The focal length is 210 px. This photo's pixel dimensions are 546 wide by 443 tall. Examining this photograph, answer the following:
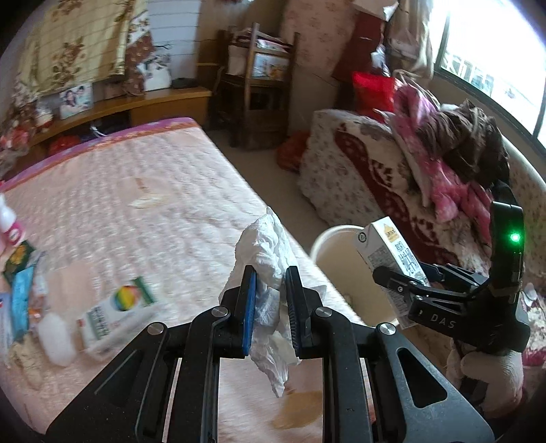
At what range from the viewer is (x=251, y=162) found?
1.307 metres

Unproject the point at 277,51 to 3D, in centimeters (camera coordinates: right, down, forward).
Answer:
(4.9, -112.7, 104.4)

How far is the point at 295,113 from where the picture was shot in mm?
1431

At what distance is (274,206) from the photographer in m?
1.045

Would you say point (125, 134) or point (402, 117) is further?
point (402, 117)

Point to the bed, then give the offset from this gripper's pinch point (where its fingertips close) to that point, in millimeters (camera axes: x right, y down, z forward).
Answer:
[143,204], offset (-216, -66, 181)

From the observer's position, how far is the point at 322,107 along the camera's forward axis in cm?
142.3

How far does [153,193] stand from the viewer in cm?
33.4

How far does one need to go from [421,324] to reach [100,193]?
1.637 ft

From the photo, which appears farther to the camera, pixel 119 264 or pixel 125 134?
pixel 125 134

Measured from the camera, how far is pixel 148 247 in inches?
10.13

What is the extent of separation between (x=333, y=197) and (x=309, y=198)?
188 millimetres

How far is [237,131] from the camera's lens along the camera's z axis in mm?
1330

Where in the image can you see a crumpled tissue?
(264,252)

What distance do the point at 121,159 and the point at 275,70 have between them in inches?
48.12

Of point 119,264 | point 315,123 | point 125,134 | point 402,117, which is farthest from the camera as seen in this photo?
point 315,123

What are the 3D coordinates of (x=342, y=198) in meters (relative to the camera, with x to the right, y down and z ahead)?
(0.302, -0.100, 0.839)

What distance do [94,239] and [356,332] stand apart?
1.159 feet

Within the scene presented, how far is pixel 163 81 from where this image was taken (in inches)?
43.60
